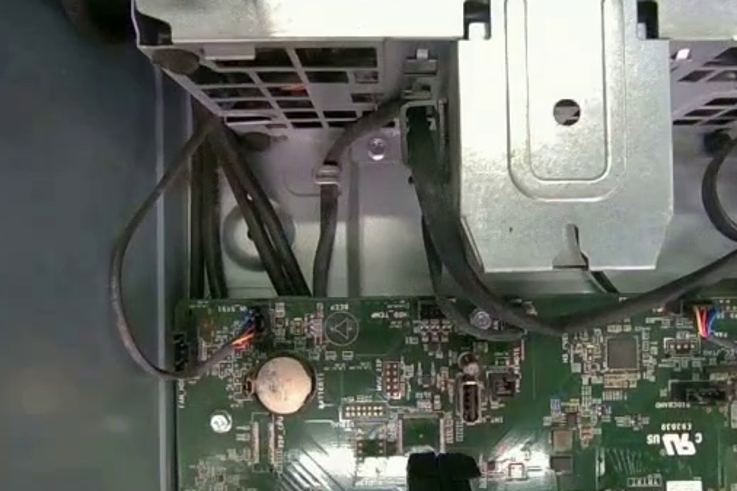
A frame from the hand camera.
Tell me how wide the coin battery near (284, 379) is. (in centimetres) Approximately 2.0 centimetres.
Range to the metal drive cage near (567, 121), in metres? The camera is 0.130 metres from the metal drive cage near (567, 121).
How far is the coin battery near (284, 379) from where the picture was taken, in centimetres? About 20.2 centimetres.
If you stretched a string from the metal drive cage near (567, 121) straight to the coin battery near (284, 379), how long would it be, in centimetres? The distance is about 12.9 centimetres.
